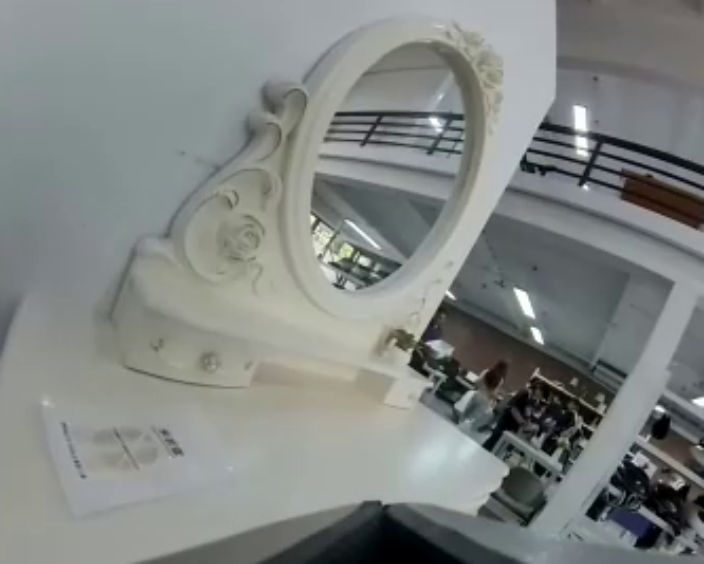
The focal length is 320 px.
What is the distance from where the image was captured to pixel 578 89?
141.51 inches

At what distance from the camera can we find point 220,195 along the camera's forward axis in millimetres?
437

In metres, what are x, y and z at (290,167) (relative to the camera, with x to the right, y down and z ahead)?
(-0.092, -0.172, 0.478)

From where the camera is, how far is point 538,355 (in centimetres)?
492.7

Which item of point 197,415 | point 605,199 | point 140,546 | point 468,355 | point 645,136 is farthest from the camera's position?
point 468,355

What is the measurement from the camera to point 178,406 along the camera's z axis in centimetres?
30.7

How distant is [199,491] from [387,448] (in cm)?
34.4

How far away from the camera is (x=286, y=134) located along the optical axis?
18.14 inches

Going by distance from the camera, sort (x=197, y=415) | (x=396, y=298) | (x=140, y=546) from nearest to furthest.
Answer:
(x=140, y=546), (x=197, y=415), (x=396, y=298)

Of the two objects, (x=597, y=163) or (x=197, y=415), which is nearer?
(x=197, y=415)

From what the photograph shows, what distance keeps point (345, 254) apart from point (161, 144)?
4.469 meters

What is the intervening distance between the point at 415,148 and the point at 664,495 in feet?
14.526

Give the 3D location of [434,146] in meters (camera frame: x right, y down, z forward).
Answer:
(0.980, -1.697, 3.826)

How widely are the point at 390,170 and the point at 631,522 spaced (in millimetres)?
4706

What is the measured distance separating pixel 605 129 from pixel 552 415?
162.35 inches

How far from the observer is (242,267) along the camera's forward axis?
488 mm

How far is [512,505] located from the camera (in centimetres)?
192.5

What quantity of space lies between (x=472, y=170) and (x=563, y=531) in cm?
261.4

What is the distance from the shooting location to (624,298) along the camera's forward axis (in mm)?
2679

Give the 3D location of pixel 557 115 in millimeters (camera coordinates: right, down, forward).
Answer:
(2988, -2676, 4154)

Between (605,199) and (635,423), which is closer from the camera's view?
(635,423)

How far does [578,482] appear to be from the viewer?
5.503 ft

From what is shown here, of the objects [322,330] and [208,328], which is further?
[322,330]
